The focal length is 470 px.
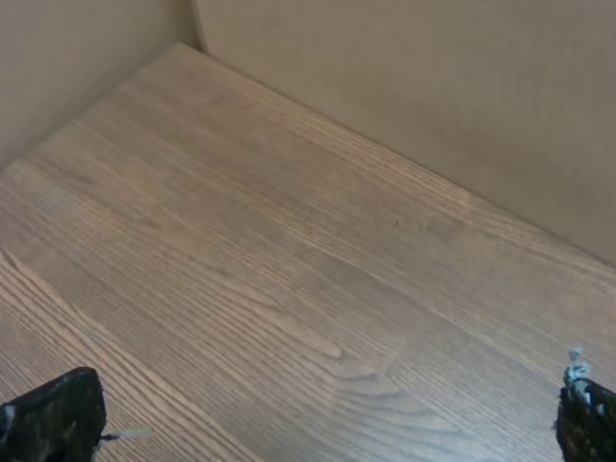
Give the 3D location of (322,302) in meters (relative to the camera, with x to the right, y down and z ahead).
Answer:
(0.016, 0.075, 0.495)

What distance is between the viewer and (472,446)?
0.41 meters

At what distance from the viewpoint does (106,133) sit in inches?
24.81

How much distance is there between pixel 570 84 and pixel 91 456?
17.66 inches

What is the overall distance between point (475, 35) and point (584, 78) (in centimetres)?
10.5

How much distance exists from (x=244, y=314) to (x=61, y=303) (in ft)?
0.63

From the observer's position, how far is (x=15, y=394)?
454 mm

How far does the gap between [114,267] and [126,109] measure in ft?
0.81

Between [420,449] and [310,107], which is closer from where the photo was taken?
[420,449]

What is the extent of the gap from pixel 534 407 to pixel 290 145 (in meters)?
0.41

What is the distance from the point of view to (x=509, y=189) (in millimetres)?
529

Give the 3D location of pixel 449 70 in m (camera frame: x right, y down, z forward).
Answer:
(0.145, -0.165, 0.472)

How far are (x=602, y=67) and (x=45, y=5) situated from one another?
23.37 inches

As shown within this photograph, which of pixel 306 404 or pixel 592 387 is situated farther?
pixel 306 404

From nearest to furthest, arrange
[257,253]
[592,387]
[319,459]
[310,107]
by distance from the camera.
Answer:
1. [592,387]
2. [319,459]
3. [257,253]
4. [310,107]

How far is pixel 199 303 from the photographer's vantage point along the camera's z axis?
0.50 metres

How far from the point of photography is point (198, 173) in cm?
59.1

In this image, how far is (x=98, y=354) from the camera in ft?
1.55

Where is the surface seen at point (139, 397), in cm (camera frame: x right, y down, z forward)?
(-15.8, 15.7, 44.9)

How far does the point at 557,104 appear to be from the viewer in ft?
1.38

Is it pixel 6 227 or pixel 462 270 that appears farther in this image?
pixel 6 227

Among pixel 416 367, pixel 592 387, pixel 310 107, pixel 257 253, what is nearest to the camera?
pixel 592 387

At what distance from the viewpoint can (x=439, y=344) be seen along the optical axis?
1.533 ft
